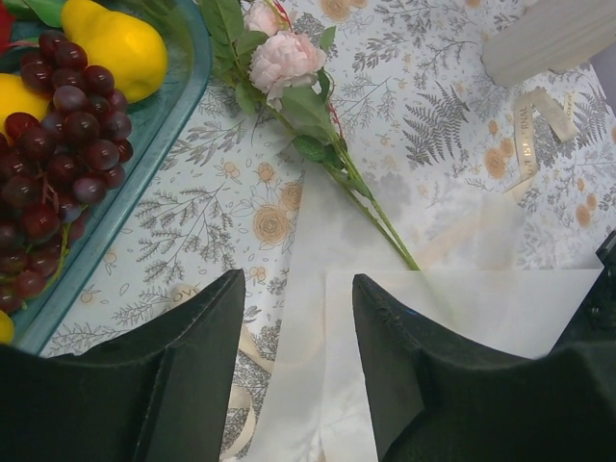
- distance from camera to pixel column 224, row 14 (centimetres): 34.2
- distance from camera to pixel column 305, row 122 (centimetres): 36.9
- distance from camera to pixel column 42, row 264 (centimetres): 27.1
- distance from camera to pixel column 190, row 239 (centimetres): 35.5
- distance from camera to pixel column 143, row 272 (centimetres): 33.5
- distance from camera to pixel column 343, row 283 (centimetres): 41.3
